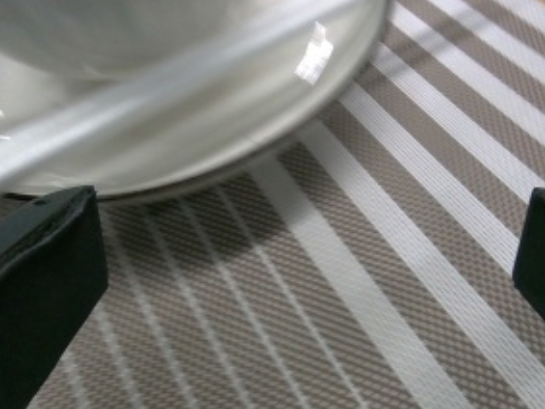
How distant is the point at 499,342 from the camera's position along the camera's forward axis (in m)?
0.112

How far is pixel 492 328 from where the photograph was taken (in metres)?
0.114

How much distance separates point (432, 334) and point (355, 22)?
4.31 inches

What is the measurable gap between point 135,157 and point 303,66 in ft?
0.237

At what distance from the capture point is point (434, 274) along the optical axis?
0.404ft

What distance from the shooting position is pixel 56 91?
165 millimetres

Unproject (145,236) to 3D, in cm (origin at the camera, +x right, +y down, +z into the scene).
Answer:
(-4.2, 1.0, 13.8)

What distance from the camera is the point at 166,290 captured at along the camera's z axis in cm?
12.8

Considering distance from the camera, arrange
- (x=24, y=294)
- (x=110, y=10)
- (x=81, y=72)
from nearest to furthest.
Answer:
(x=24, y=294) → (x=110, y=10) → (x=81, y=72)

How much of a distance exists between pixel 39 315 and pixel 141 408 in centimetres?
6.0

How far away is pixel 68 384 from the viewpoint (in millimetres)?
117

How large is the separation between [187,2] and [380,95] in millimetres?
82

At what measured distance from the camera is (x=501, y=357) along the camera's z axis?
4.34 inches

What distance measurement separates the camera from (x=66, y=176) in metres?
0.150

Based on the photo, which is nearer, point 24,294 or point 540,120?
point 24,294

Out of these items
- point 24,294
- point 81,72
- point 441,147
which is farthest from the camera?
point 441,147

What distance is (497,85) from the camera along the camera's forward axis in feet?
0.514

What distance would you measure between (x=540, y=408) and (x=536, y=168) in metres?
0.075

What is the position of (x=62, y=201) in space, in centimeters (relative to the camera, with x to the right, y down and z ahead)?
(-3.8, -0.1, 7.6)

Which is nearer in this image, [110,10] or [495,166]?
[110,10]

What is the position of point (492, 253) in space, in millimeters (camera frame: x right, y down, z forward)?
(67, 15, 125)

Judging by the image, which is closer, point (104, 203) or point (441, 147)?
point (104, 203)
